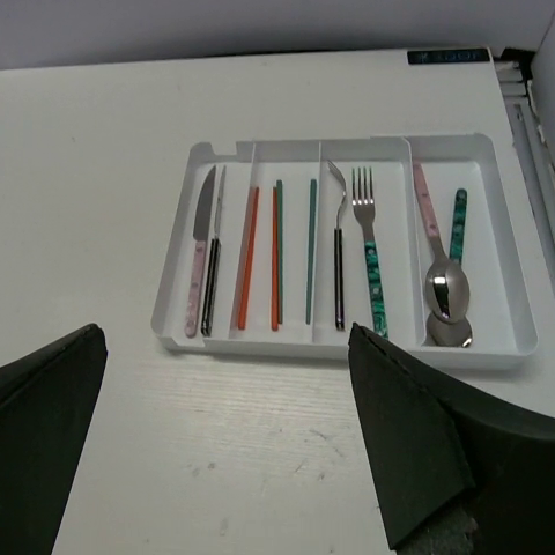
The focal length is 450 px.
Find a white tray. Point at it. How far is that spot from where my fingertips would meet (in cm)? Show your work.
Where the fingertips would meet: at (226, 335), depth ≈ 14.9 cm
White tray: at (457, 161), depth ≈ 54.2 cm
Forward = object depth - fingertip depth = 54.2 - 14.9 = 39.3 cm
Right of the fingertips ≈ 26.1 cm
Down from the fingertips ≈ -16.5 cm
Straight-line distance = sqrt(forward^2 + right^2 + down^2) = sqrt(39.3^2 + 26.1^2 + (-16.5)^2) = 50.0 cm
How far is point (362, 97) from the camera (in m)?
0.62
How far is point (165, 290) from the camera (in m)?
0.50
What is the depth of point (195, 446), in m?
0.42
